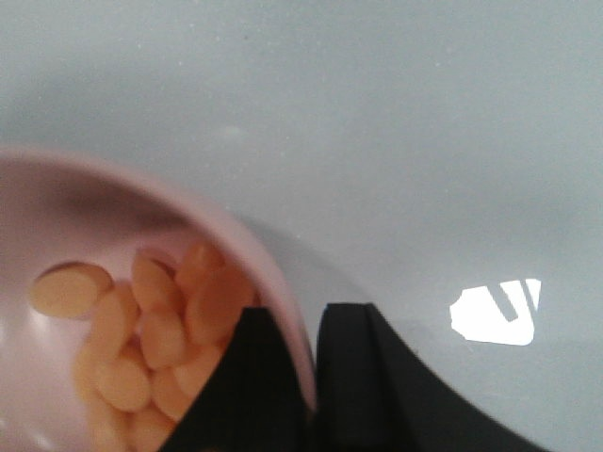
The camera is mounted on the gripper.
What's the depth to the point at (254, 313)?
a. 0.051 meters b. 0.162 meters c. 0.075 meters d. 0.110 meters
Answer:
d
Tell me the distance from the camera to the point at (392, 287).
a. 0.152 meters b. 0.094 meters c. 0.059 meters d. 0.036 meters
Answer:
a
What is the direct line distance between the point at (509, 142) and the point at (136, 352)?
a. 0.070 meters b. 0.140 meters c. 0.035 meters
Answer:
b
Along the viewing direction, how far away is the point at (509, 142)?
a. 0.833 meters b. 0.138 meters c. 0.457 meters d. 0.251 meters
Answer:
b
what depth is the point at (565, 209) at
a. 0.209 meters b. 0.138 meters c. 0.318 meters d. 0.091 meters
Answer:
b
